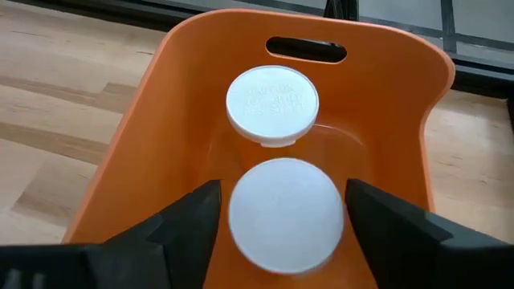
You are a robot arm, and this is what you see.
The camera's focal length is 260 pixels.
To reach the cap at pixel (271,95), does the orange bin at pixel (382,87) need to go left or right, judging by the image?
left
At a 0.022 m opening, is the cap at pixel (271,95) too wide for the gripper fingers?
Yes.
